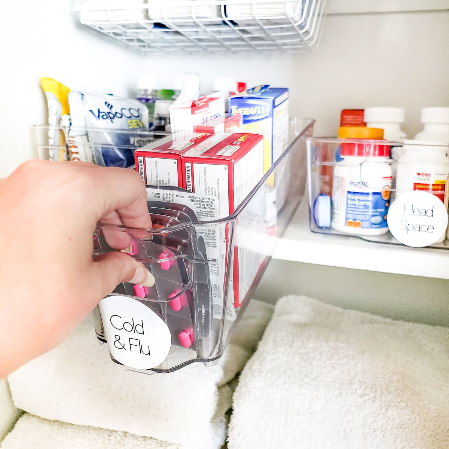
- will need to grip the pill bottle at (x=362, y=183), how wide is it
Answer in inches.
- 2.2 in
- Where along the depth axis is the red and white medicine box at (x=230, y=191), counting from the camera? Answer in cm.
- 47.2 cm
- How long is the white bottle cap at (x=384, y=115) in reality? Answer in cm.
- 4.1 cm
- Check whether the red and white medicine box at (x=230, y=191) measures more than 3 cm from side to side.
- yes
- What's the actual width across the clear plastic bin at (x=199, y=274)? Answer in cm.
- 13.3 cm
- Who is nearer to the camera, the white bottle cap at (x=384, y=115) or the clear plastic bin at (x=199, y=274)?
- the clear plastic bin
